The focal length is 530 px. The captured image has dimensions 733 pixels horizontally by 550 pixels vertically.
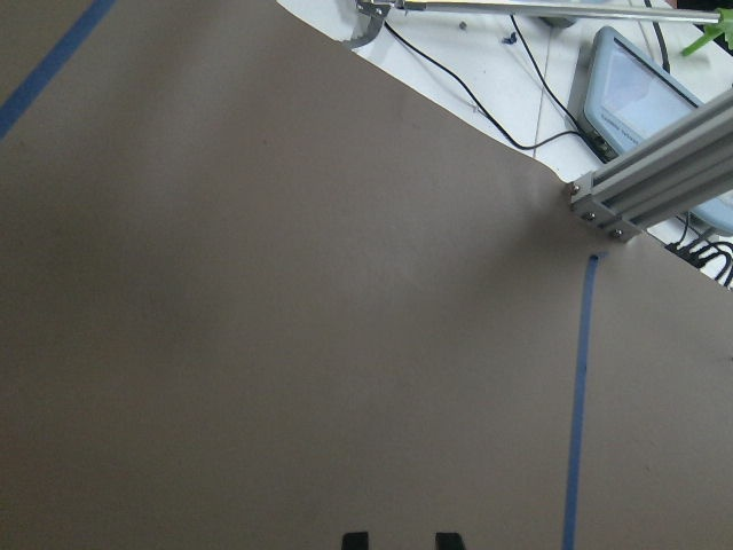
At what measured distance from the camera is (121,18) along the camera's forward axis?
293 millimetres

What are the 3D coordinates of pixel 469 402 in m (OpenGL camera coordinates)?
(0.066, -0.081, -0.345)

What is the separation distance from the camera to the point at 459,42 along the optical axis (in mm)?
584

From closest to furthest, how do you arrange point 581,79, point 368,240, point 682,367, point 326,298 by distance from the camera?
point 326,298
point 368,240
point 682,367
point 581,79

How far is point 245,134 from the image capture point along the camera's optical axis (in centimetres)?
31.3

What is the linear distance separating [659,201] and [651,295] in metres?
0.097

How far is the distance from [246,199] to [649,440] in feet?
1.184

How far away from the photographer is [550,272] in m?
0.410

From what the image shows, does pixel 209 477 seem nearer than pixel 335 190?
Yes

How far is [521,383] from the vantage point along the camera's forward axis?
370 millimetres

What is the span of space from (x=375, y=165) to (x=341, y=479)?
7.72 inches

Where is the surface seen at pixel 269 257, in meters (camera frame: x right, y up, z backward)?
(-0.055, 0.012, -0.302)

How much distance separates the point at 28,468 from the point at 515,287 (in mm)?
310

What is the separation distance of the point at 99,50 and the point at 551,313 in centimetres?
33.9

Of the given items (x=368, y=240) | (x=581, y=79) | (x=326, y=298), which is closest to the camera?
(x=326, y=298)

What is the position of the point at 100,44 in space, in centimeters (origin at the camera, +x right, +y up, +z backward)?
(-14.3, 12.5, -28.4)

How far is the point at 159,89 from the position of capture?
0.294 meters

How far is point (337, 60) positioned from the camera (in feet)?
1.179

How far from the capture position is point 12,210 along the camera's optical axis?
9.65 inches

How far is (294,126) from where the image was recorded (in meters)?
0.331

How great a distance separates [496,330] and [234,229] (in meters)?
0.191

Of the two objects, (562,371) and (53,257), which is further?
(562,371)

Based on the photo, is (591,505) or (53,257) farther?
(591,505)
